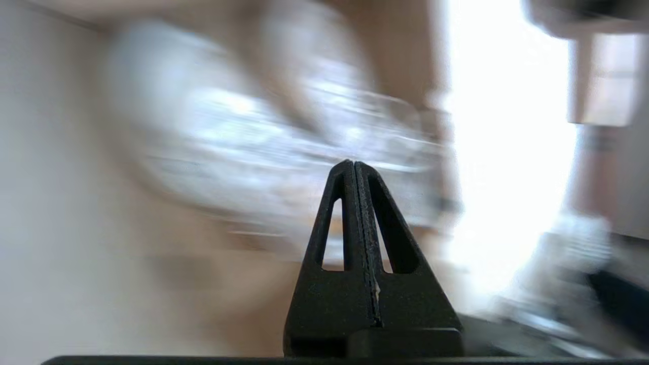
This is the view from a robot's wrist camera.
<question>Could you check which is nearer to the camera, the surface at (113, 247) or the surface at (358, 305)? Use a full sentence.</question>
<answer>Between the surface at (113, 247) and the surface at (358, 305), the lens is nearest to the surface at (358, 305).</answer>
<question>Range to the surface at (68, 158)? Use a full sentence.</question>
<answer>In camera coordinates, the surface at (68, 158) has a depth of 24.8 cm.</answer>
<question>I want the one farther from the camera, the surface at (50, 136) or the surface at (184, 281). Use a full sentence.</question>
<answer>Of the two, the surface at (50, 136) and the surface at (184, 281), the farther is the surface at (184, 281).</answer>
